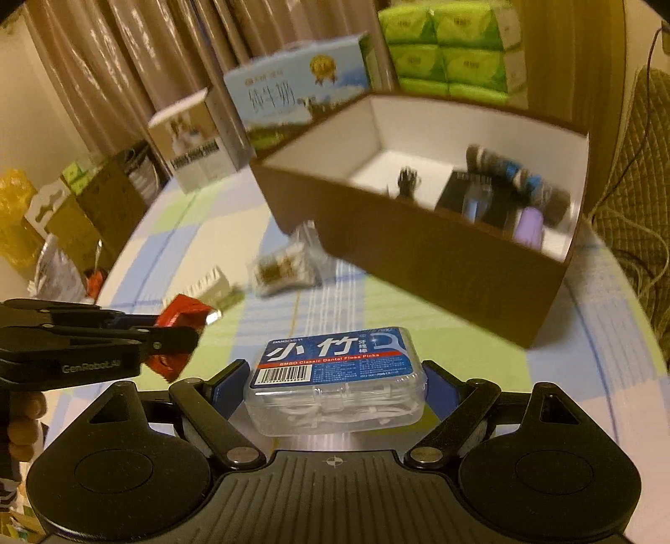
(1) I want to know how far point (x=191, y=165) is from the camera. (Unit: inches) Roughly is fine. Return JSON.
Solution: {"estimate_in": 22}
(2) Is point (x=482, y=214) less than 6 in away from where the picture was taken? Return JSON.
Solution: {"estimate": false}
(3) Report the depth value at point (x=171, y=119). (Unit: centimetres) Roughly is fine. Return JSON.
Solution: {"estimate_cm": 49}
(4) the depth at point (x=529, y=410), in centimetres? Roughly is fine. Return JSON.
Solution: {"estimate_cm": 7}
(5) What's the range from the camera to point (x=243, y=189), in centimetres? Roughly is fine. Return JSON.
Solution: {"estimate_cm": 55}
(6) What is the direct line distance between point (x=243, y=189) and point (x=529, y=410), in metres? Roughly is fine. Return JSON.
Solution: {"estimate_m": 0.58}
